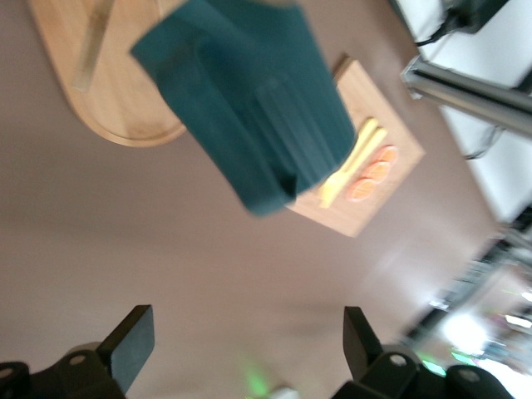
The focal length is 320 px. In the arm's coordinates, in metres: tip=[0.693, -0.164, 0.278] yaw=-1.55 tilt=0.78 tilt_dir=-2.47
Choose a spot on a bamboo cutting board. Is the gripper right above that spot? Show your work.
Bamboo cutting board: pixel (122, 107)
Spot straight below the gripper: (127, 126)
Gap right in the picture ≈ 0.000 m
Gap up in the picture ≈ 0.022 m
Picture right, in the arm's axes = (cos(yaw), sin(yaw)) = (cos(-1.55), sin(-1.55)) = (0.021, -1.000)
Picture up, in the arm's axes = (-sin(yaw), cos(yaw)) = (1.000, 0.021)
Move = gap right × picture right + gap up × picture up = 0.000 × (0.021, -1.000) + 0.022 × (1.000, 0.021) = (0.022, 0.000) m
Target = tip + move = (0.693, -0.164) + (0.022, 0.000) = (0.715, -0.164) m
Distance to move = √(0.022² + 0.000²) = 0.022 m
Lined up (within 0.02 m)? 0.022 ≥ 0.02, so no
